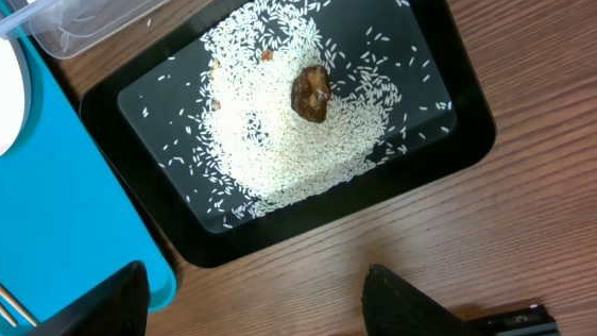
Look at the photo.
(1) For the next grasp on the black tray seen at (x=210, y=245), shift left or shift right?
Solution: Left.
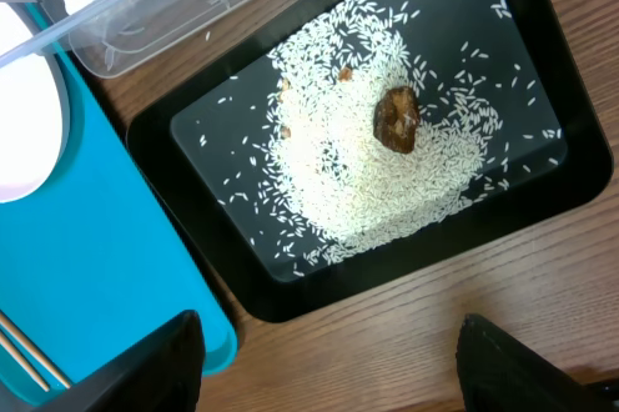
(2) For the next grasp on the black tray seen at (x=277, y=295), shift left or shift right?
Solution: Left.
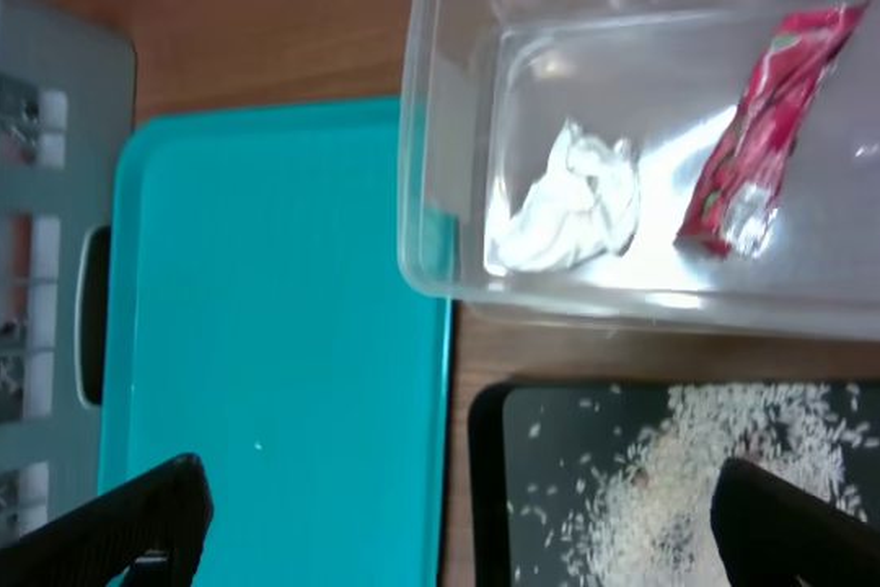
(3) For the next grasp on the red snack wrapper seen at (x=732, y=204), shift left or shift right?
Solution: Right.
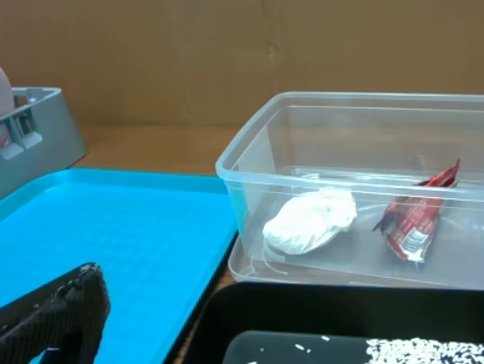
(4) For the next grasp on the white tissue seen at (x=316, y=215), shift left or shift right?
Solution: Right.
